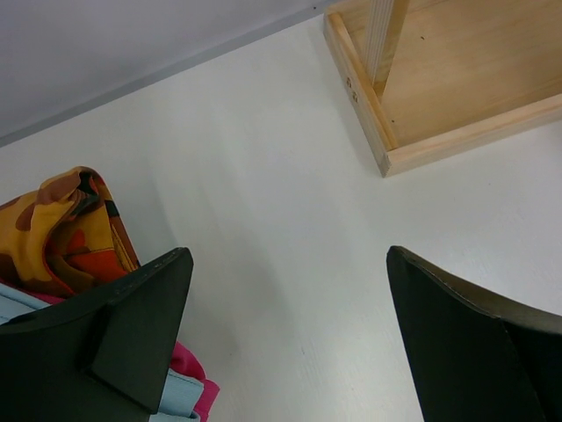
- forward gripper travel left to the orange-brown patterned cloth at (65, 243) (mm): 83
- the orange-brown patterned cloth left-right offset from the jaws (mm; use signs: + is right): -190
